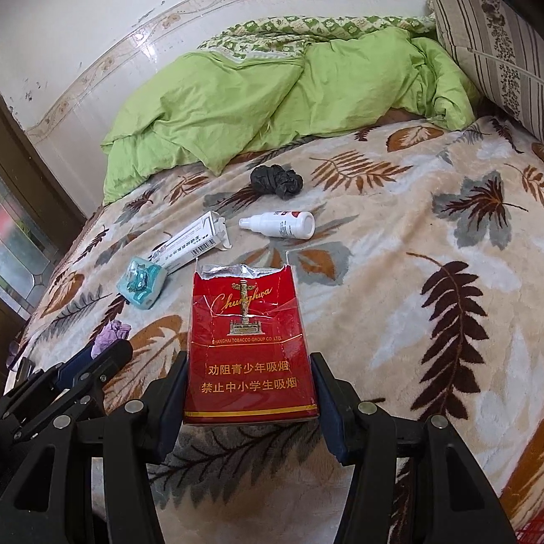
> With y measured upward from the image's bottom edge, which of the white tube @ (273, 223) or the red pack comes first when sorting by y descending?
the white tube
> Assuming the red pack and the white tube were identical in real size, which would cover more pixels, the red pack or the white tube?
the red pack
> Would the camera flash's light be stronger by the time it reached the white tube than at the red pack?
no
